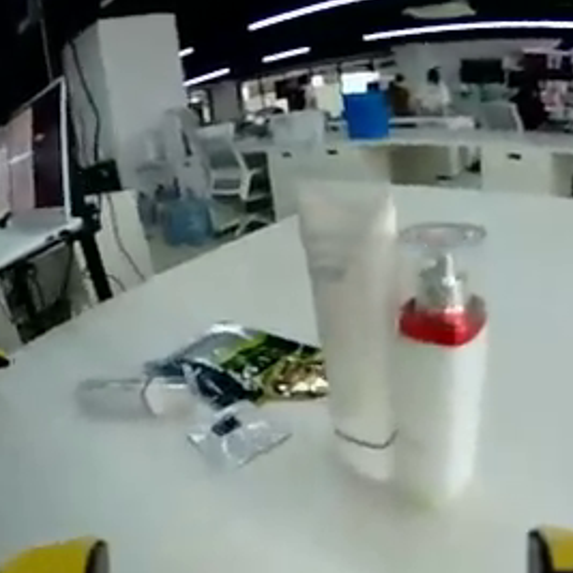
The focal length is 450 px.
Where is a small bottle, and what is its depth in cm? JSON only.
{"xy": [443, 316], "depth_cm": 20.1}
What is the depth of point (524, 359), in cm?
38.2
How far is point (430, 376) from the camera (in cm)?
21.0
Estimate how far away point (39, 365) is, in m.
0.499
